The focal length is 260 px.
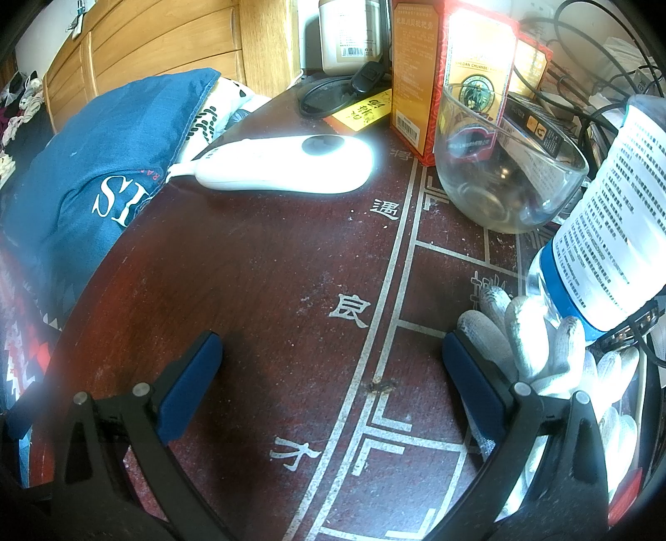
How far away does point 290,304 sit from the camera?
0.413 ft

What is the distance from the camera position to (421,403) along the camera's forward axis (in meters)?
0.098

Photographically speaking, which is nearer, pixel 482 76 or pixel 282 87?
pixel 482 76

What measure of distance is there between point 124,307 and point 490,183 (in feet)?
0.755

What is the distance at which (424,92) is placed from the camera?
14.5 centimetres

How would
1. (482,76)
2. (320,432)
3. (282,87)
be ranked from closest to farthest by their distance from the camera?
(320,432)
(482,76)
(282,87)

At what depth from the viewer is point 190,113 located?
7.94 inches

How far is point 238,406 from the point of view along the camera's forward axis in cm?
9.8

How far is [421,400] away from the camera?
98 mm

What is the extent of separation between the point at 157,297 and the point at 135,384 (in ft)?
0.177

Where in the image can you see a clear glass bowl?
(508, 174)

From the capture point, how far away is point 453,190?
143mm

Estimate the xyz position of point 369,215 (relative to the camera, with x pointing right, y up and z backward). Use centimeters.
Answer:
(2.5, 3.5, -15.9)

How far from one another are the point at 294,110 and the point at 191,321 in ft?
0.849

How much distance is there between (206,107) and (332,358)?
0.292m

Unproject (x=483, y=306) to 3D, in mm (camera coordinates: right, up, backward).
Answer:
(80, -19, -116)

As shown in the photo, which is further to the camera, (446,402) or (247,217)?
(247,217)

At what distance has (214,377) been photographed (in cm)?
10.4
